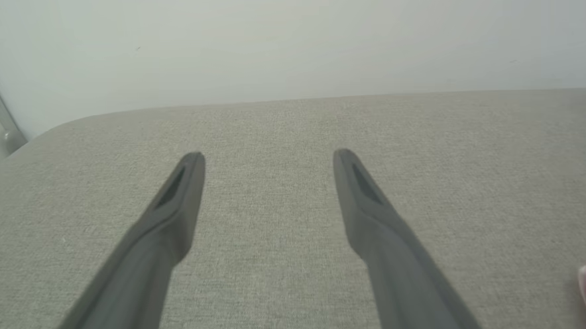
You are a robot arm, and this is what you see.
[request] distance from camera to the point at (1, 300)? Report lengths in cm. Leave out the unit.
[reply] 21.7
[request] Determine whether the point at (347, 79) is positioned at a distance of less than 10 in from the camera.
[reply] No.
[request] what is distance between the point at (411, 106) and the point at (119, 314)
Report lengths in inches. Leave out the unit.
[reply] 15.4
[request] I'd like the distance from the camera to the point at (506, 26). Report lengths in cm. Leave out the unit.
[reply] 54.8
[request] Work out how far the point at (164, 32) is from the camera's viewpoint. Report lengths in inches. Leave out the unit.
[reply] 23.2
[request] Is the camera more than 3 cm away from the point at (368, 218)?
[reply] Yes.
